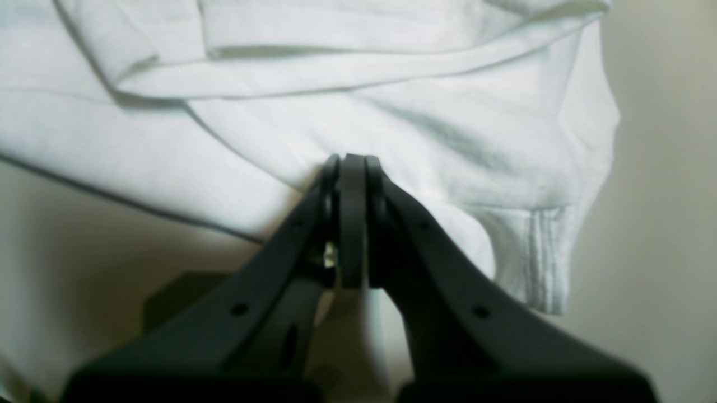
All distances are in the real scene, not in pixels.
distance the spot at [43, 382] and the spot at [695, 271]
31.5 cm

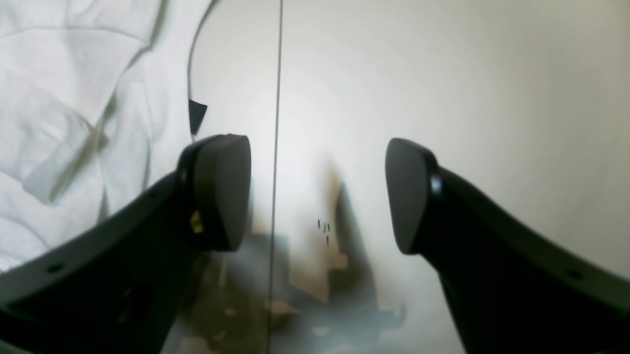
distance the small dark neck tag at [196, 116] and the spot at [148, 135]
2.9 cm

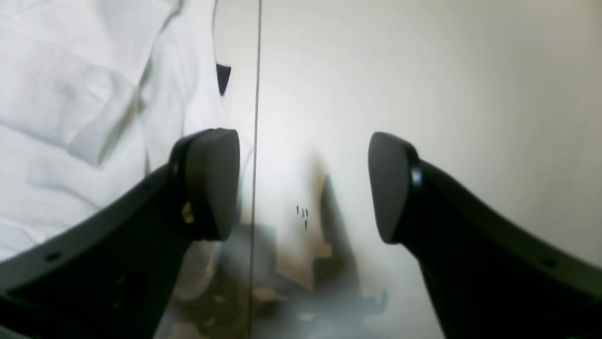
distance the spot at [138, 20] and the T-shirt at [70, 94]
5.8 cm

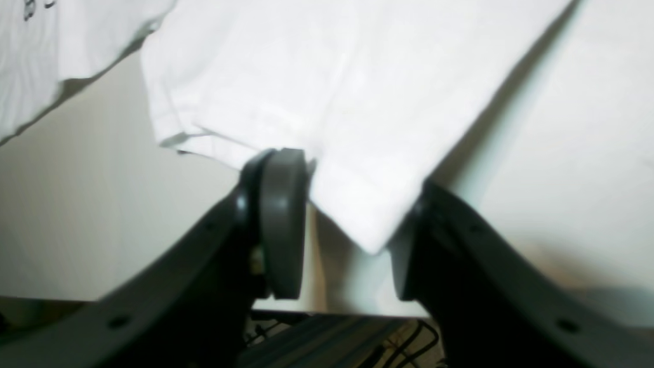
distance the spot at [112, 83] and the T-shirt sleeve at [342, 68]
18.1 cm

